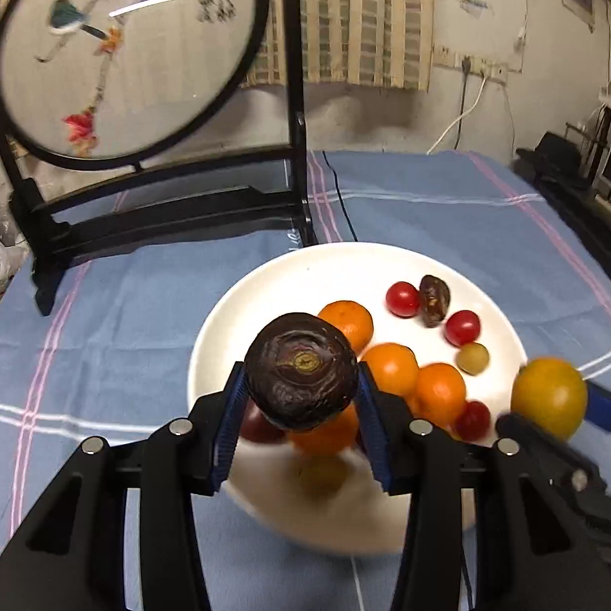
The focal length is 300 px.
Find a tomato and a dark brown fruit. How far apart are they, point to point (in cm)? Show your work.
Tomato: at (403, 301), depth ≈ 24.5 cm
Dark brown fruit: at (302, 368), depth ≈ 10.6 cm
Difference in the image plane ≈ 8.9 cm
Depth difference = 24.5 - 10.6 = 13.9 cm
Total distance = sqrt(difference in the image plane^2 + depth difference^2) = sqrt(8.9^2 + 13.9^2) = 16.5 cm
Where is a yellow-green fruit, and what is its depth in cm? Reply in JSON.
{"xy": [548, 392], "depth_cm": 8.4}
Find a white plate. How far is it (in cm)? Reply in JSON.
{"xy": [359, 521], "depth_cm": 14.1}
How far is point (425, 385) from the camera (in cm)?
16.9
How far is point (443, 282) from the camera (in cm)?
23.9
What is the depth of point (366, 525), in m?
0.14
